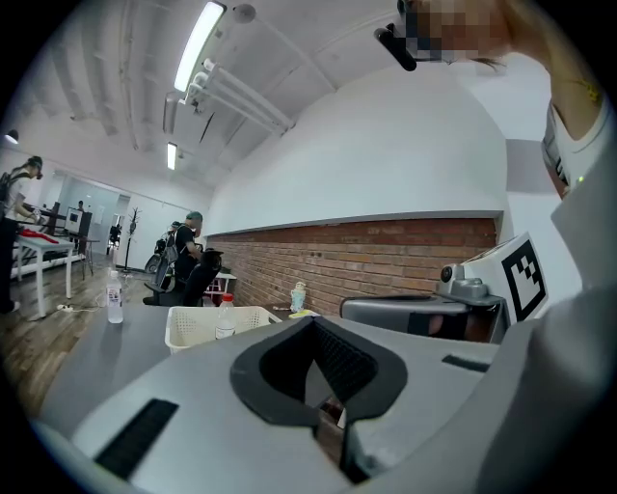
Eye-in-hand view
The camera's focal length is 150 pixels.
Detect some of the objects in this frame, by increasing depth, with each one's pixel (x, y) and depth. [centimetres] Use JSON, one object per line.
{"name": "clear plastic bottle", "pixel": [225, 328], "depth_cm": 37.3}
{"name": "white plastic basket", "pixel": [186, 327], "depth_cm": 38.9}
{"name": "black office chair", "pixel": [189, 292], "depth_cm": 109.4}

